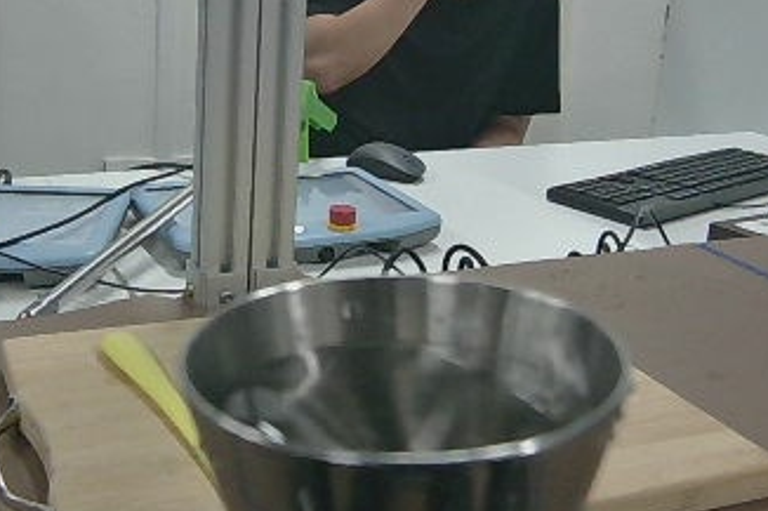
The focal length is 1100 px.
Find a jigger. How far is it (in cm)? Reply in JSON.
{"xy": [404, 495], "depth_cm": 9.7}
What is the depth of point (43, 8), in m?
2.51
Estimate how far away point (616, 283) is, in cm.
79.1
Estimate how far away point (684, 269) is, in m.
0.83
